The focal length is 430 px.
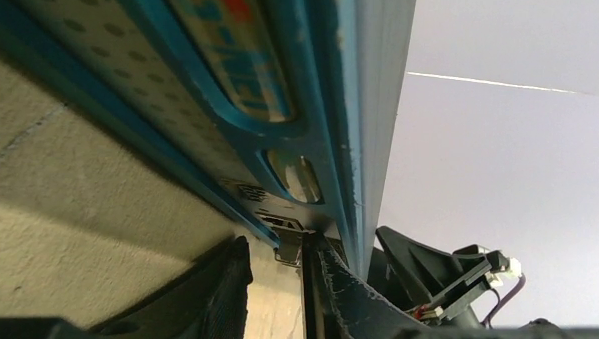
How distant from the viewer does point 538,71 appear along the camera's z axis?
0.675m

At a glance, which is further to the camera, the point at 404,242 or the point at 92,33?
the point at 404,242

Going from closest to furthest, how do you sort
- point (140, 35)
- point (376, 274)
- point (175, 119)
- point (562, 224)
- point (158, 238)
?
point (140, 35) → point (175, 119) → point (158, 238) → point (376, 274) → point (562, 224)

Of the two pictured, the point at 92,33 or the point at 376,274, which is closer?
the point at 92,33

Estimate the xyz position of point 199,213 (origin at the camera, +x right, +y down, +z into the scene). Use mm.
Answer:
(-27, 12, 118)

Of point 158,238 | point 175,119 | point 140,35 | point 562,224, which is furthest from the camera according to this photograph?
point 562,224

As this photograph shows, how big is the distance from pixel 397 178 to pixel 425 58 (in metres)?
0.208

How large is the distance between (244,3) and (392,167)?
0.718m

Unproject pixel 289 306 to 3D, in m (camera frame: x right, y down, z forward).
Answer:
(-0.006, 0.086, 0.271)

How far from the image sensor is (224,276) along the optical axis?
0.339ft

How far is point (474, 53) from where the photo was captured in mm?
678

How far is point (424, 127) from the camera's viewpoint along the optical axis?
751mm

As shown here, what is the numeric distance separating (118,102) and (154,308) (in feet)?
0.136

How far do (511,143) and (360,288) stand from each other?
0.706m

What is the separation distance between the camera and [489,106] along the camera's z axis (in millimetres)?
745

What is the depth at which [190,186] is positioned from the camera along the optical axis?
105 millimetres

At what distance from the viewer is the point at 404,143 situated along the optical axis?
0.747m

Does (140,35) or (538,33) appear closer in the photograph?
(140,35)

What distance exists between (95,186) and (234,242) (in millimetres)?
66

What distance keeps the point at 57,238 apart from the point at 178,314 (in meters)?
0.026

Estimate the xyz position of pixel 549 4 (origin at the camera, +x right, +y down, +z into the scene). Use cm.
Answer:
(32.8, -21.7, 55.5)

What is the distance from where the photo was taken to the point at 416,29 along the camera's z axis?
2.183 ft

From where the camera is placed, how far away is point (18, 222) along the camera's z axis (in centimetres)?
5.9
